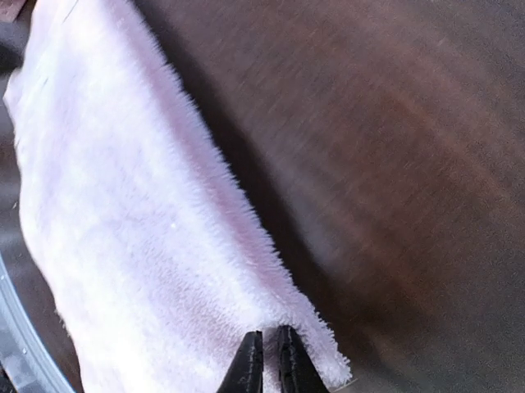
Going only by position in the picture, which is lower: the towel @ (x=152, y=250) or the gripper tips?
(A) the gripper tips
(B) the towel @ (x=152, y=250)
A
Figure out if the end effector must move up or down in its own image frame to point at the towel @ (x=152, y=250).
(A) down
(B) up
B
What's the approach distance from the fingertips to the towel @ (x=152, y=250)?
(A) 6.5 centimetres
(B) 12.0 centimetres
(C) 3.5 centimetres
C
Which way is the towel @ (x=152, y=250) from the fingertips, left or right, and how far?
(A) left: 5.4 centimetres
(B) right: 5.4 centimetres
A
